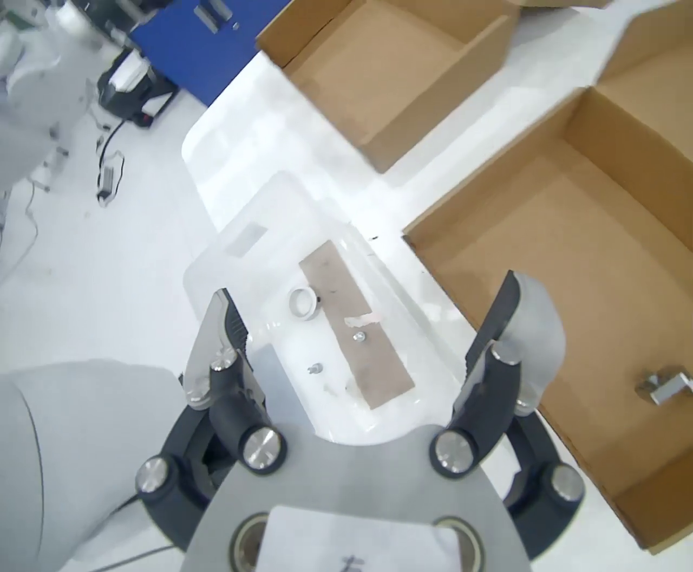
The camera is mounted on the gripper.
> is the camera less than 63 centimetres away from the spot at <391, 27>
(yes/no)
Yes.
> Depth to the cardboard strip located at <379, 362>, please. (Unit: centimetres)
About 31.0 centimetres.
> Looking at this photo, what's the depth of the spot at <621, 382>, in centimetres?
About 22.4 centimetres.
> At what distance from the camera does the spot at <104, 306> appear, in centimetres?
About 168.5 centimetres.
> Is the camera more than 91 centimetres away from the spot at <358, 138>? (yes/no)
No.
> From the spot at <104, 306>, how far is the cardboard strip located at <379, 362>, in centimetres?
About 225.5 centimetres.
